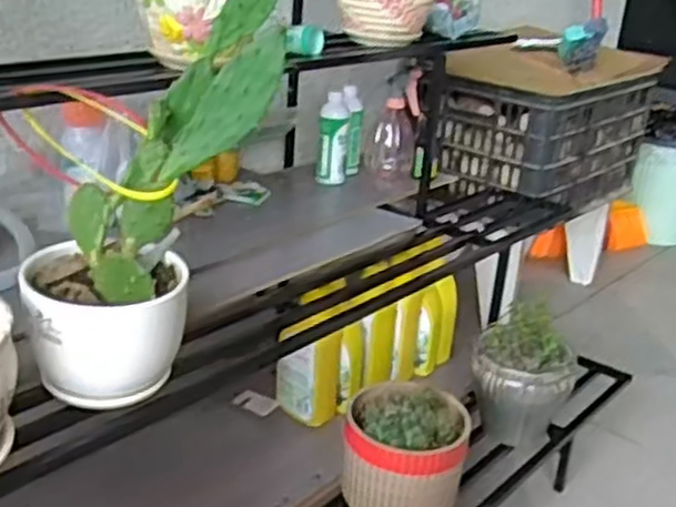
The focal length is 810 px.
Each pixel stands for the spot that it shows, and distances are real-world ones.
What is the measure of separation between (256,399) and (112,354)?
48.4 cm

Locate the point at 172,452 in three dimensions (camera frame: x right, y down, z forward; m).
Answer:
(-0.215, 0.257, 1.047)

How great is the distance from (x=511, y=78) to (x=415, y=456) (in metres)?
0.85

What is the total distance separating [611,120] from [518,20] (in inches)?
15.22

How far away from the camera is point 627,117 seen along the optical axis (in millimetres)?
1536

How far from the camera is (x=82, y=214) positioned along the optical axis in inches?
27.13

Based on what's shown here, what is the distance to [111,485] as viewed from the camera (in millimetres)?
1047

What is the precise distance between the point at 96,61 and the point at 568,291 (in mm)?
1100

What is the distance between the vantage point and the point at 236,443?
3.459 ft

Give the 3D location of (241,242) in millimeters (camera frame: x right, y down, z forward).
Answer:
(-159, -18, 1331)

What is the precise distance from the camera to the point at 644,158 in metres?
1.92

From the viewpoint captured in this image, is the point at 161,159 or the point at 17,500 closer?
the point at 161,159

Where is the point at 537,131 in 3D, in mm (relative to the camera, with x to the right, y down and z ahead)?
(332, -203, 1362)

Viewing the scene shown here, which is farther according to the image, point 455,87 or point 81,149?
point 455,87

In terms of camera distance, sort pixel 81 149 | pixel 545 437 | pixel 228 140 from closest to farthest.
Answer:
pixel 228 140 < pixel 81 149 < pixel 545 437

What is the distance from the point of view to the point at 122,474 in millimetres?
1052

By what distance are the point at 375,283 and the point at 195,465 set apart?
345 millimetres

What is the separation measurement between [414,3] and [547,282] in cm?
90.5

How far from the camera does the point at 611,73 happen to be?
159.8 centimetres

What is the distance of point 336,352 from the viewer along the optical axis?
1.07 m

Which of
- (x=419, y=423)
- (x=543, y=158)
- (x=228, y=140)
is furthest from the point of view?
(x=543, y=158)

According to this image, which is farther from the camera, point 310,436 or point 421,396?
point 310,436

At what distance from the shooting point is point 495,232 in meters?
1.37
